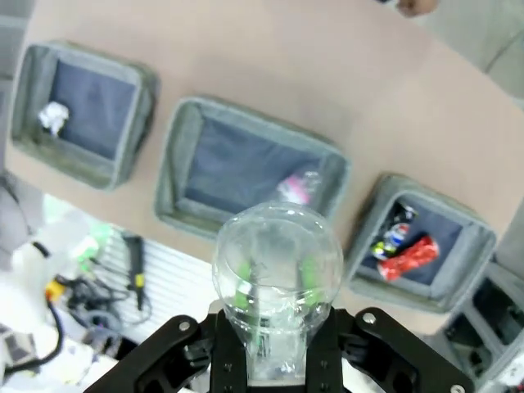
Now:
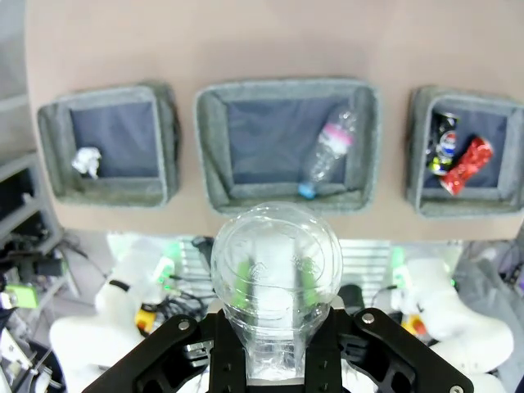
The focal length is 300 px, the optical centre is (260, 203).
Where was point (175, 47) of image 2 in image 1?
[181, 44]
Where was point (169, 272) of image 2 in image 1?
[90, 253]
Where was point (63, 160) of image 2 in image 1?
[32, 105]
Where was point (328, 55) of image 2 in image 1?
[320, 111]
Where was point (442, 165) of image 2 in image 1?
[385, 251]
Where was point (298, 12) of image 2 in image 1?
[310, 60]
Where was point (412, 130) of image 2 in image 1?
[369, 209]
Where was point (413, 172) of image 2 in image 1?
[355, 248]
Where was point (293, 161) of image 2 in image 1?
[247, 197]
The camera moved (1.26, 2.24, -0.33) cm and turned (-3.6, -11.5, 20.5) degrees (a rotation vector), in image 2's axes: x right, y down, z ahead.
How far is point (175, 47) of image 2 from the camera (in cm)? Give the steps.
Same point in image 1: (181, 44)
Lens distortion: too large to triangulate
Depth by eye: about 47.2 cm
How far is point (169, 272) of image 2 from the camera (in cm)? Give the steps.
Same point in image 1: (90, 253)
Lens distortion: too large to triangulate
Depth by eye: about 82.5 cm
